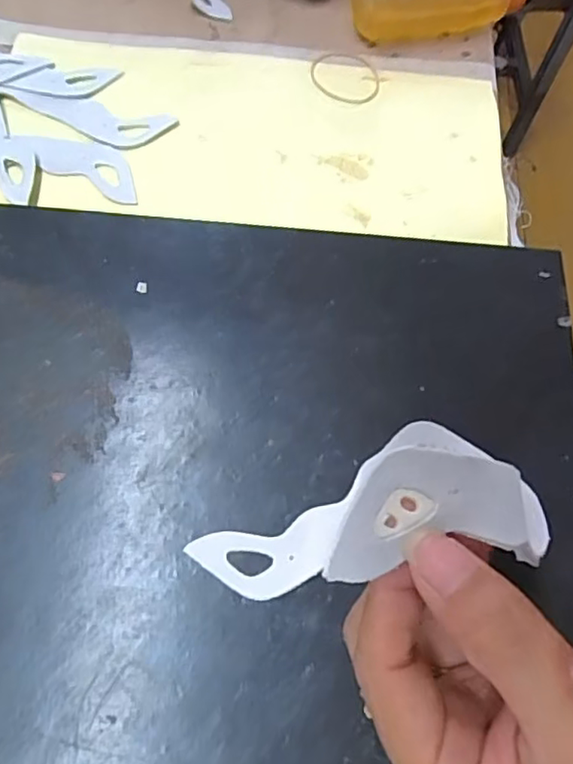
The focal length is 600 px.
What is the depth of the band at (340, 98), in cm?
39.9
